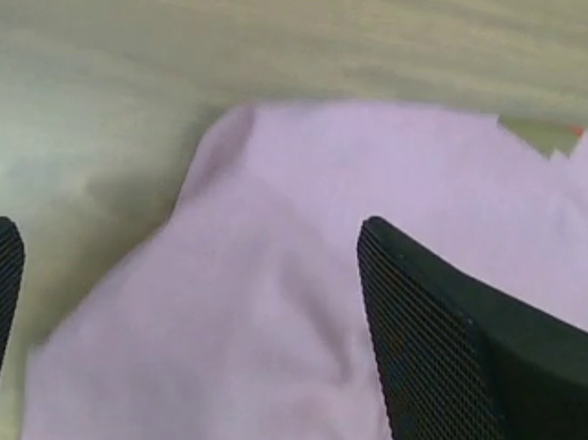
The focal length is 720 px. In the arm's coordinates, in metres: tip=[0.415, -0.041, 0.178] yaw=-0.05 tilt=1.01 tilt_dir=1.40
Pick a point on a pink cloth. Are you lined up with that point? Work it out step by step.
Pink cloth: at (204, 413)
Going straight down, the gripper lands at: (130, 225)
Offset right in the image ≈ 0.032 m
Offset up in the image ≈ -0.081 m
Image right, in the arm's axes = (cos(yaw), sin(yaw)) = (cos(-0.05), sin(-0.05)) = (0.999, -0.050)
Image up, in the arm's axes = (-sin(yaw), cos(yaw)) = (0.050, 0.999)
Move = offset right * image right + offset up * image up = 0.032 * (0.999, -0.050) + (-0.081) * (0.050, 0.999) = (0.028, -0.083) m
Target = tip + move = (0.415, -0.041) + (0.028, -0.083) = (0.443, -0.124) m
Distance to move = sqrt(0.028^2 + (-0.083)^2) = 0.088 m
Lined up (within 0.02 m)? 0.088 >= 0.02, so no
